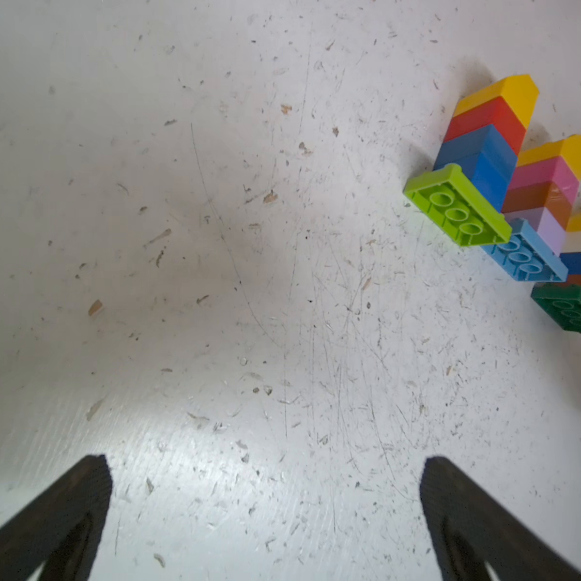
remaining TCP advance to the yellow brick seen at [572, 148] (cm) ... 18
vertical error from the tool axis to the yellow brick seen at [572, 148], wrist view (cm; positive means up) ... 7
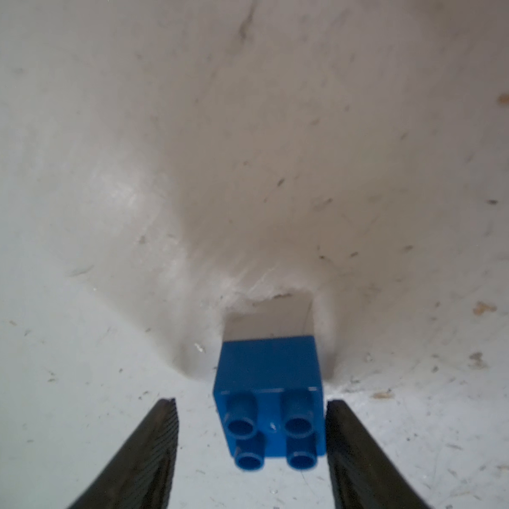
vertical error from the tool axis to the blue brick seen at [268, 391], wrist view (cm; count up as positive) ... 2
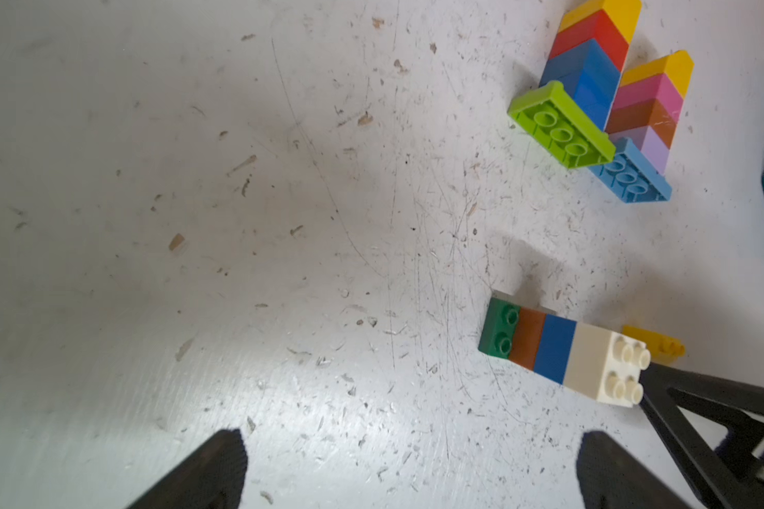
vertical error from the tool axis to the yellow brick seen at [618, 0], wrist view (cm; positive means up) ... 12
